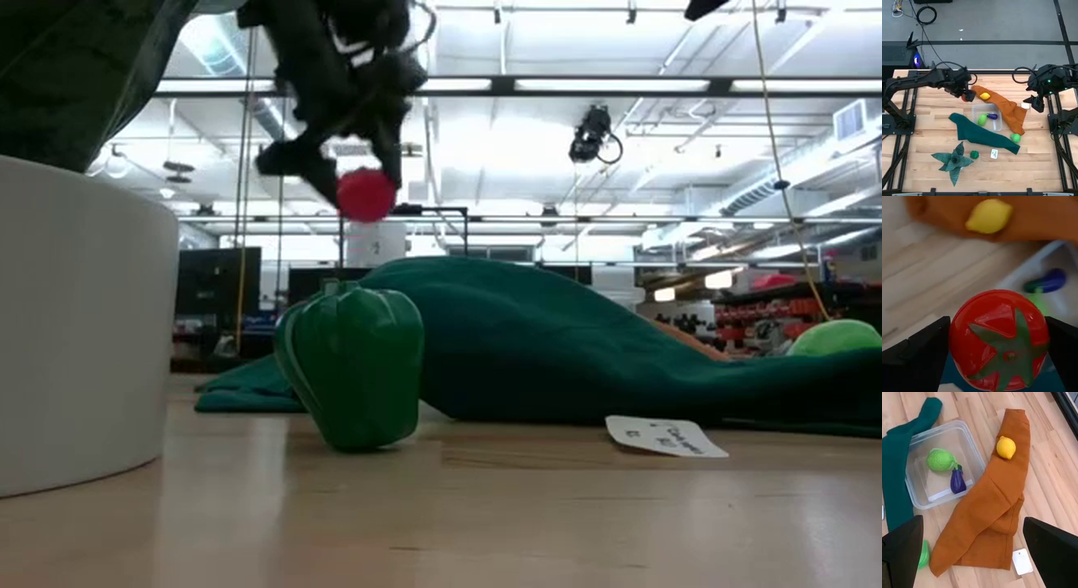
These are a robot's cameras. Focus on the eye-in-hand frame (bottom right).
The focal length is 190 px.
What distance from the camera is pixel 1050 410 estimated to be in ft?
1.71

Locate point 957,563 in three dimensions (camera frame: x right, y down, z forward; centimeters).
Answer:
(-4.9, 16.1, 40.0)

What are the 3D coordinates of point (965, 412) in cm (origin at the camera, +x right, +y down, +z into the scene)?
(-4.0, -20.9, 50.9)

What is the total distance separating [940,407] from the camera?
496 millimetres

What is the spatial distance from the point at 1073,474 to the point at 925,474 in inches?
14.20

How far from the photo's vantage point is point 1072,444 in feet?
1.64

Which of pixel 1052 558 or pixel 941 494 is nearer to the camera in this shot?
pixel 1052 558

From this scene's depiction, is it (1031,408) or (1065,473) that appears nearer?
(1065,473)

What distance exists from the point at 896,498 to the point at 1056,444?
409 mm

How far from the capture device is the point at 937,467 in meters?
0.43

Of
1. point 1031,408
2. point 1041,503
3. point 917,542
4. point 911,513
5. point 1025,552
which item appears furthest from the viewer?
point 1031,408

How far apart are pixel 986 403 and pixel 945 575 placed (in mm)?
451

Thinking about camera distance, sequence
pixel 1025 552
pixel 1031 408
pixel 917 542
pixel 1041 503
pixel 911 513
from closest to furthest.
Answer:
pixel 917 542, pixel 911 513, pixel 1025 552, pixel 1041 503, pixel 1031 408

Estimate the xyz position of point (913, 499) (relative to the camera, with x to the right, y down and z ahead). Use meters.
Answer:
(-0.138, 0.020, 0.371)

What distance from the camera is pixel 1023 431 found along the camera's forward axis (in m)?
0.48

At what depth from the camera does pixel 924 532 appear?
1.384 feet

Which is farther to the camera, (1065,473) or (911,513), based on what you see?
(1065,473)

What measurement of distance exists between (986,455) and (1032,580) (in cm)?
30.5

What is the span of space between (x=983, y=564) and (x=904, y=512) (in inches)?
8.11

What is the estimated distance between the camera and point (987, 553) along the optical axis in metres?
0.41

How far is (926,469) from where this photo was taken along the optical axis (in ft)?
1.50

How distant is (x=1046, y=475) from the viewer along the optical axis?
18.71 inches

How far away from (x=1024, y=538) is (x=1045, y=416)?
32.2 centimetres
